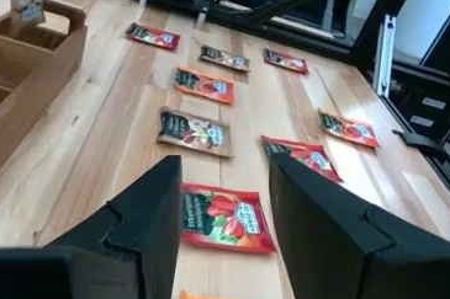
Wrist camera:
If the true camera distance of the red-orange sachet at pixel <212, 87> were mistakenly recorded as the distance of the red packet at pixel <223, 222>, would the recorded value for the red packet at pixel <223, 222> be too low or too high?
=> too high
Which of the red packet at pixel <223, 222> or the red-orange sachet at pixel <212, 87> would a ball rolled straight from the camera at constant speed hit first, if aimed at each in turn?
=> the red packet
A scan reads the image's pixels row by row starting from the top. Which does it reach first, the red-orange sachet at pixel <212, 87> or the red packet at pixel <223, 222>?
=> the red-orange sachet
